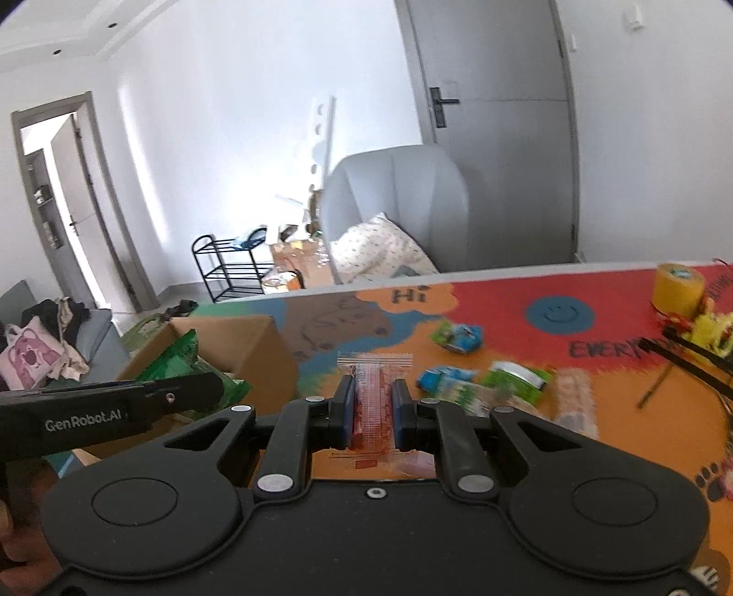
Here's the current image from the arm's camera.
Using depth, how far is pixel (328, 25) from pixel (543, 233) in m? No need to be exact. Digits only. 1.8
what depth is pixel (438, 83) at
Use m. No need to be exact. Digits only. 1.6
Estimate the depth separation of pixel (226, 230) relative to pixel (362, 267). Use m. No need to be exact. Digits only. 1.3
